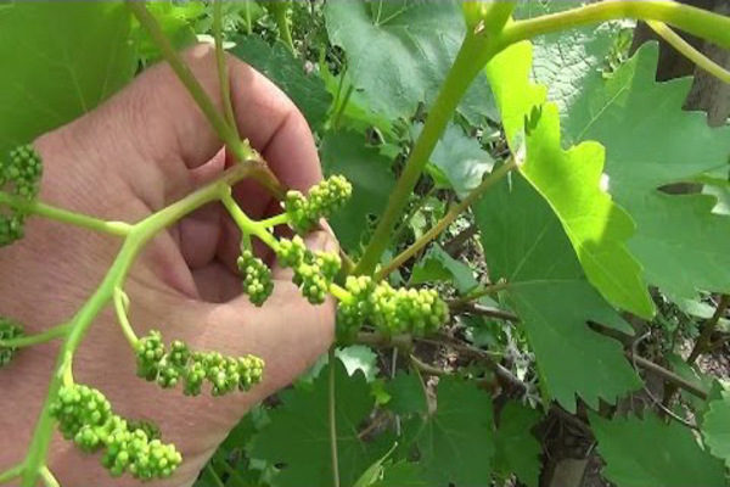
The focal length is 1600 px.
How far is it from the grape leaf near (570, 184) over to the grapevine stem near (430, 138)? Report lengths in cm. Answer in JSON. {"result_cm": 4.6}
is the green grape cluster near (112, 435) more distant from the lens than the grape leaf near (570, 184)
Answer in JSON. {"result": false}
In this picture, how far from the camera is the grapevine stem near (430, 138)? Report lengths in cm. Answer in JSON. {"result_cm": 45.6}
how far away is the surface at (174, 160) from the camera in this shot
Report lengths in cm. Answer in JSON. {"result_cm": 47.1}
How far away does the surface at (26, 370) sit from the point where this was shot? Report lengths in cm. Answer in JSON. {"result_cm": 43.8}
